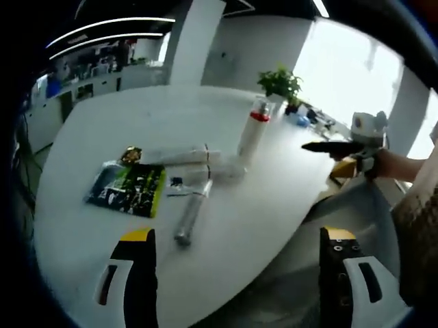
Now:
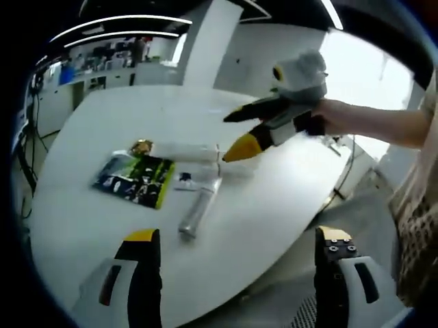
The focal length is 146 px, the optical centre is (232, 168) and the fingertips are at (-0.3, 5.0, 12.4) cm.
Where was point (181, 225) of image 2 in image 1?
[175, 232]
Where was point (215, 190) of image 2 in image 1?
[207, 193]
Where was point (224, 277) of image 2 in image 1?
[222, 280]
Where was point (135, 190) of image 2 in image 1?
[129, 200]
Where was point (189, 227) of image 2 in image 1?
[183, 233]
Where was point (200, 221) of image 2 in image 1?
[194, 226]
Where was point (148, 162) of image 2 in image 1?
[138, 171]
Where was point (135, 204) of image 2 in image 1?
[130, 215]
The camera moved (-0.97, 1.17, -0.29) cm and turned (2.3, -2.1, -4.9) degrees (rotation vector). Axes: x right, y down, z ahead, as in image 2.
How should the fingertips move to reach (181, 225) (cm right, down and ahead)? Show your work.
In image 1: (175, 232)
Lens distortion: too large to triangulate
Estimated depth ≈ 16.9 cm
Right of the camera ≈ -6.7 cm
Down from the camera ≈ 7.4 cm
From the fingertips = (right, down, depth) - fingertips = (-6.7, 7.4, 16.9) - (-0.3, 5.0, 12.4) = (-6.4, 2.4, 4.5) cm
If I closed now, would that point be between the fingertips? no
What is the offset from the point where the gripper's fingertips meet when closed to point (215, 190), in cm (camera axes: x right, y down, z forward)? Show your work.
In image 1: (207, 193)
Lens distortion: small
Without the rotation = (207, 193) rotated by (-2.3, 2.1, 4.9) degrees = (210, 197)
Disparity in y = 197 - 190 = 7 px, too small to triangulate
Estimated depth ≈ 23.4 cm
Right of the camera = (x - centre x) × depth / focal length = (215 - 232) × 23.4 / 146 = -2.7 cm
Down from the camera = (y - centre y) × depth / focal length = (190 - 168) × 23.4 / 146 = 3.5 cm
From the fingertips = (right, down, depth) - fingertips = (-2.7, 3.5, 23.4) - (-0.3, 5.0, 12.4) = (-2.4, -1.5, 11.0) cm
If I closed now, would that point be between the fingertips? no
